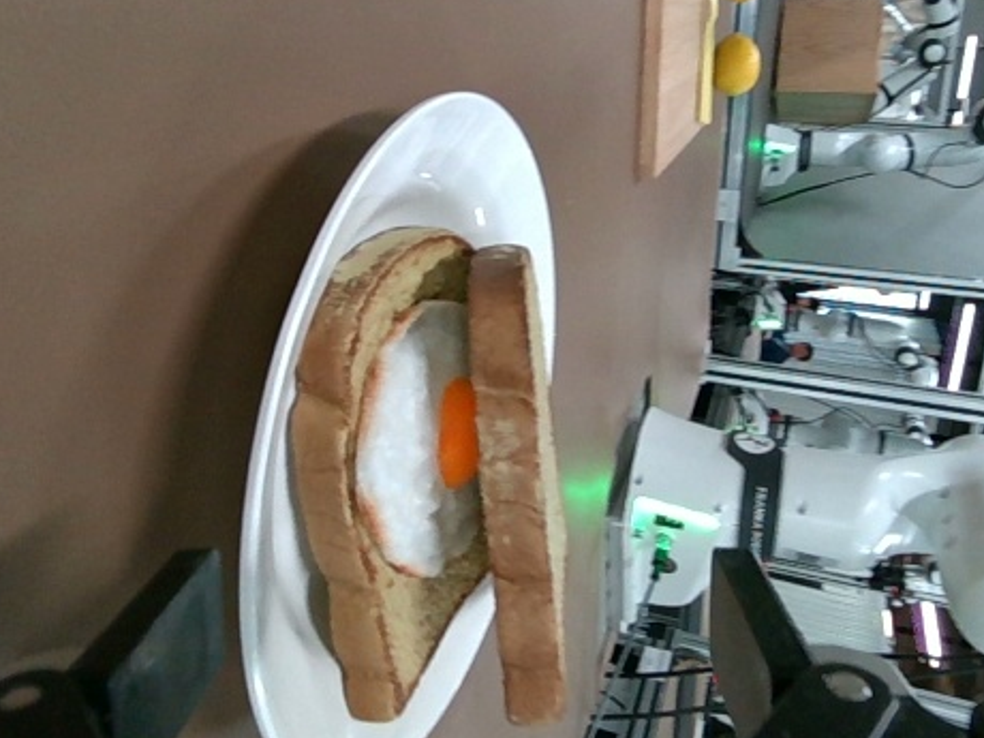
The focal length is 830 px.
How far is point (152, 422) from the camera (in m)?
0.19
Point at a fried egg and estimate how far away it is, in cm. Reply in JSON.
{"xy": [439, 439], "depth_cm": 25.9}
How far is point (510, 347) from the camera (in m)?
0.25
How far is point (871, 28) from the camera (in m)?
2.73
